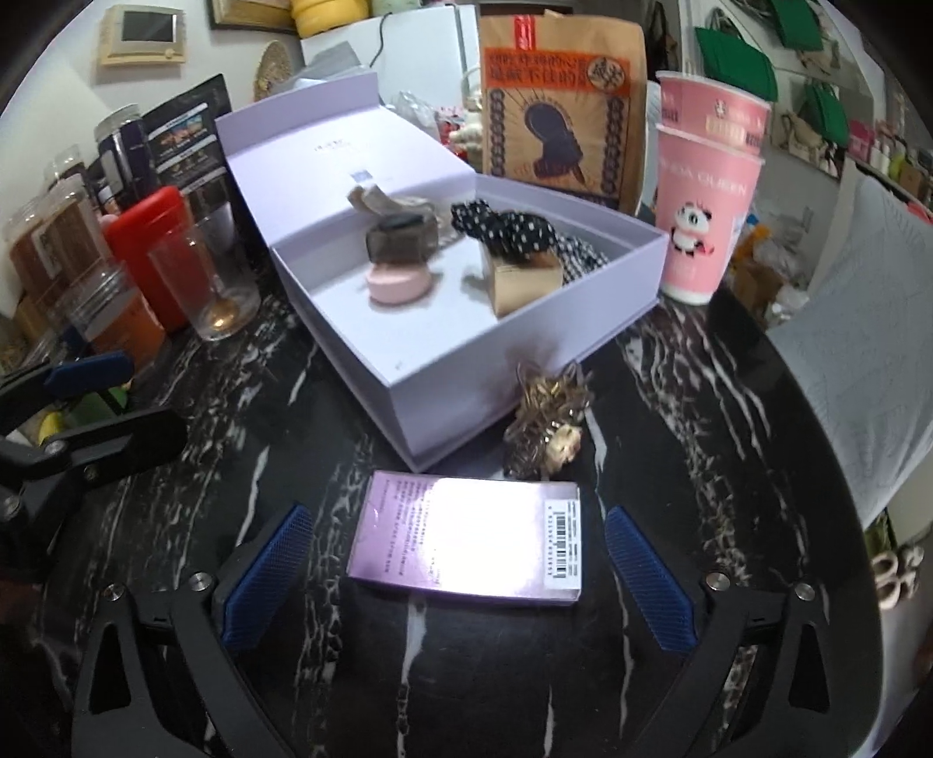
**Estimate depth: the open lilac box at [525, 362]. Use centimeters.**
Approximately 17.3 centimeters.

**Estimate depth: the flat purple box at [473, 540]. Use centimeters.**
Approximately 13.1 centimeters.

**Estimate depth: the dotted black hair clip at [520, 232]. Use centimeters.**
Approximately 19.2 centimeters.

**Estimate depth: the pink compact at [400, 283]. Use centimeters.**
Approximately 24.7 centimeters.

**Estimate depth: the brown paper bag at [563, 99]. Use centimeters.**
Approximately 22.8 centimeters.

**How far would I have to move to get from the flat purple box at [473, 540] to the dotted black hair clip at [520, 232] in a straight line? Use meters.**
Approximately 0.166 meters.

